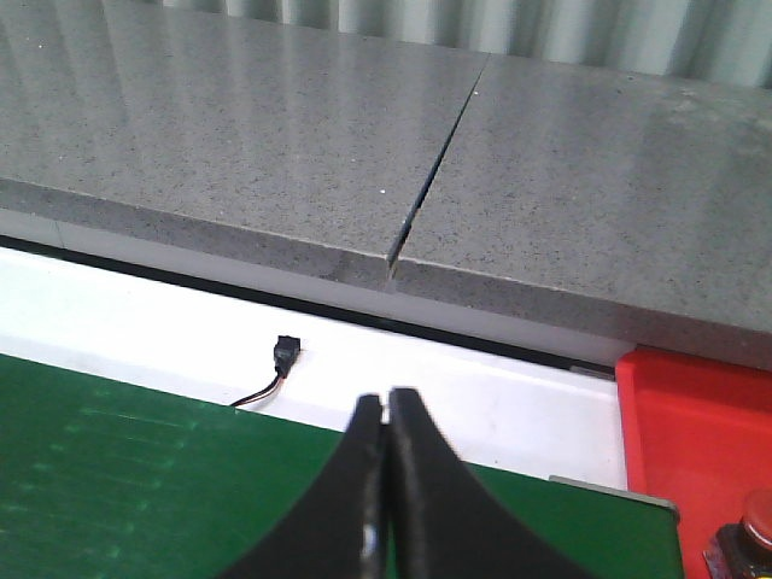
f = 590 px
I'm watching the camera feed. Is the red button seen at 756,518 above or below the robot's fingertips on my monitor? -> Below.
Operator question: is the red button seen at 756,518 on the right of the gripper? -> Yes.
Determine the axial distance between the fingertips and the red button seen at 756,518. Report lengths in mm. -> Roughly 189mm.
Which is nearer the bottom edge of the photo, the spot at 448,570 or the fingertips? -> The spot at 448,570.
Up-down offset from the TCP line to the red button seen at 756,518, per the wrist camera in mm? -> Down by 192mm.
